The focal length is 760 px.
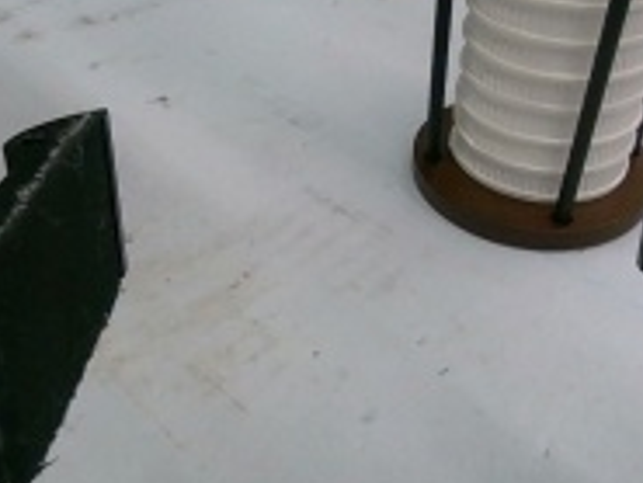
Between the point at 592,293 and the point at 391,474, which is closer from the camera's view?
the point at 391,474

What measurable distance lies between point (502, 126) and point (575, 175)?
35mm

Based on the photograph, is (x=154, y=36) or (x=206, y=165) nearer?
(x=206, y=165)

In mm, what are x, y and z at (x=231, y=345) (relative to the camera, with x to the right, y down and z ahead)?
(-32, 37, 270)

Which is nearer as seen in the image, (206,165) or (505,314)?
(505,314)

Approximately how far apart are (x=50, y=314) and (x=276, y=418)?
171 millimetres

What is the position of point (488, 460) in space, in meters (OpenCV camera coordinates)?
(0.051, 0.067, 0.234)

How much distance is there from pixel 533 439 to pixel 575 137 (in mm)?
110

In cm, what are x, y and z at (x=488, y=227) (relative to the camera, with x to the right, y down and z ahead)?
(6.8, -0.6, 30.8)

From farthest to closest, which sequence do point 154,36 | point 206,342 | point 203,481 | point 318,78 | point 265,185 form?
point 154,36
point 318,78
point 265,185
point 206,342
point 203,481

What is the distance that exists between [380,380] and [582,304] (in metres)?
0.09

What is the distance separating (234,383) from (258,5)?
0.31 metres

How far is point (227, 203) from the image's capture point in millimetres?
332

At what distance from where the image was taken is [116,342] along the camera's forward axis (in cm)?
27.2

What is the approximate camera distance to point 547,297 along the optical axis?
28.6 centimetres

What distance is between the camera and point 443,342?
270 millimetres

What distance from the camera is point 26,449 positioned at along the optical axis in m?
0.08

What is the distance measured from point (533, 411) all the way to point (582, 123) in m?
0.10

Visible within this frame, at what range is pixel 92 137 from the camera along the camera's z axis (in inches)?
3.83

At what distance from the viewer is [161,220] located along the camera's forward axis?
0.32 meters

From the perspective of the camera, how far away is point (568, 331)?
273 millimetres

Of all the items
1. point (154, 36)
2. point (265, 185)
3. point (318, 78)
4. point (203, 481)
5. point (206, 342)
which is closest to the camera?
point (203, 481)

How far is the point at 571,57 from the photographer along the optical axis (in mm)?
268
